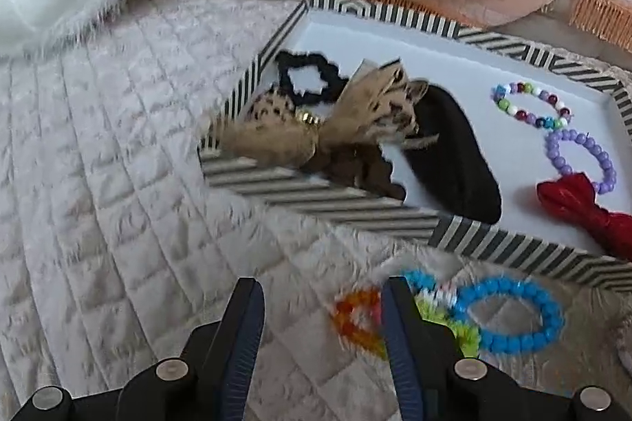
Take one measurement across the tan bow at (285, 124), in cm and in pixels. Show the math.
Physical size ≈ 12.0 cm
Opposite edges: (213, 138), (416, 101)
Size in pixels = √((416 − 213)² + (138 − 101)²) = 206 px
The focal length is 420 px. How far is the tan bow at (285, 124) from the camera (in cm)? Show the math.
Depth = focal length × physical size ÷ size in pixels = 420 × 12.0 ÷ 206 = 24.5 cm
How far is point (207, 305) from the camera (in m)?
0.216
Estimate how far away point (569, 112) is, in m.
0.339
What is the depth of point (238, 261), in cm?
23.6
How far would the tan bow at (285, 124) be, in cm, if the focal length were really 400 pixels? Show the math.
Depth = focal length × physical size ÷ size in pixels = 400 × 12.0 ÷ 206 = 23.3 cm
